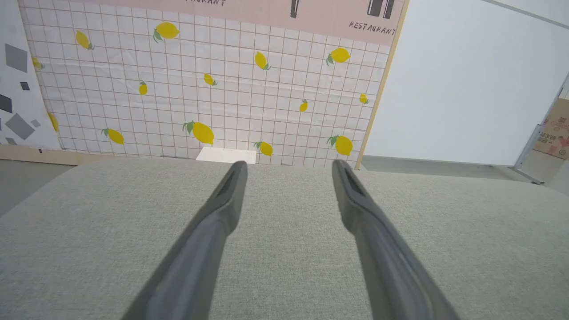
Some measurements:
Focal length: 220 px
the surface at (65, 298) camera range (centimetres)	17.4
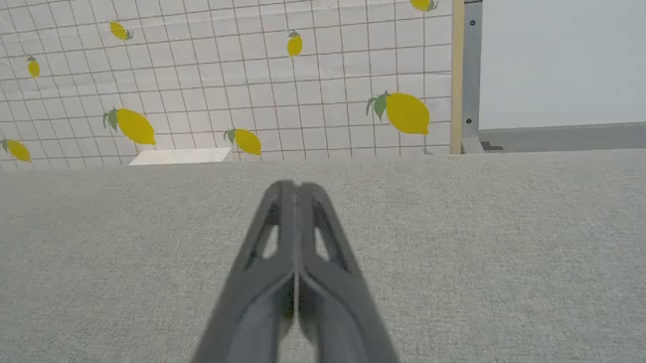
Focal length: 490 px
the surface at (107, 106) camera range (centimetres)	105.2
